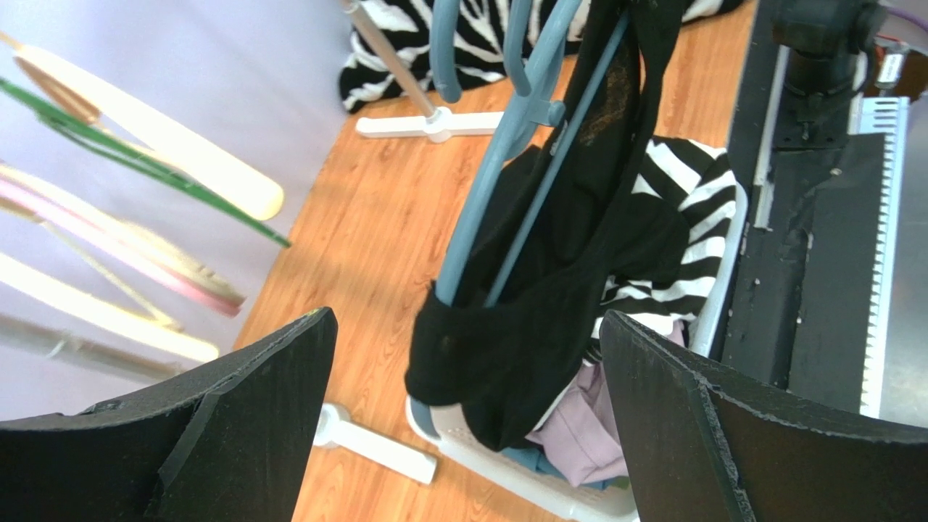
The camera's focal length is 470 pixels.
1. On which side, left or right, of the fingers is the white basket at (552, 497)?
Right.
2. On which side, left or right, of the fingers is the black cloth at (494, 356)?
Right.
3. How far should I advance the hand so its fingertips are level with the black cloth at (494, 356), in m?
Approximately 0.060m.
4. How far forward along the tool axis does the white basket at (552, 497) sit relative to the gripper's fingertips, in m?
Approximately 0.024m.
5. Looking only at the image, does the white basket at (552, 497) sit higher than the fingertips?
No.
